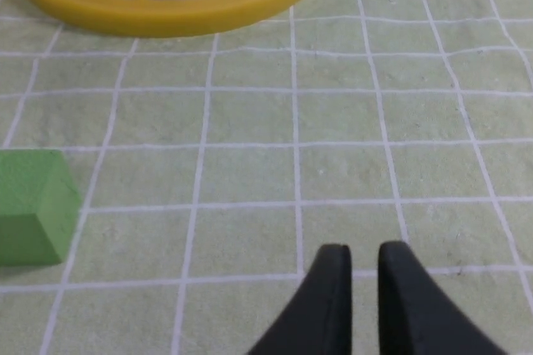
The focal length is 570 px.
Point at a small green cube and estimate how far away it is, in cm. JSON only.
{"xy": [11, 205], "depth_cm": 22.1}
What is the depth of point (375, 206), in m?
0.274
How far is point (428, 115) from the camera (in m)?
0.322
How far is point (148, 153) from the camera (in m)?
0.292
